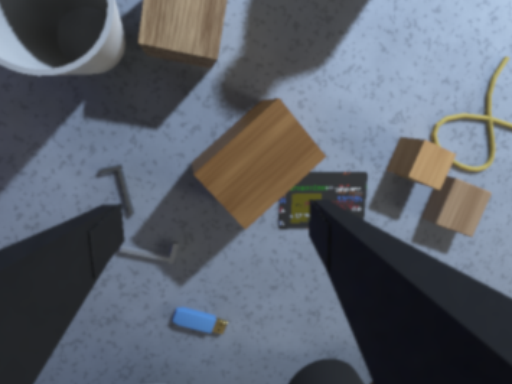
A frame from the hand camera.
Report the horizontal and vertical correction that brings the gripper in line with the block at pixel (257, 160). (Unit: cm) Tell me briefly.
2.4 centimetres right and 0.7 centimetres up in the gripper frame.
Find the distance between the card and the camera. (Unit: cm) Tell me briefly.
Somewhere near 31.7 centimetres.
If we only count the gripper's forward direction, how far is the hex key at pixel (121, 184) from the fingertips? (Unit: cm) Tell me briefly.
About 13.5 centimetres.
what's the side-to-side gap from the fingers to the hex key at pixel (121, 184)
(Unit: cm) Tell me briefly.
Should be 8.7 centimetres left.
From the wrist cam's point of view, where is the hex key at pixel (152, 253) relative to the gripper's aim, horizontally and vertically? (Unit: cm) Answer in a sentence.
It needs 6.5 centimetres left and 8.1 centimetres down.
How far should the hand move laterally to line up with the card? (Unit: cm) Tell me briefly.
Approximately 8.9 centimetres right.
Advance the TCP 29 centimetres along its approach direction: would it remain short of the plug? Reply YES or NO.
NO.
Is the block at pixel (183, 13) positioned less than 9 centimetres from the arm's fingertips? Reply YES or NO.
NO.
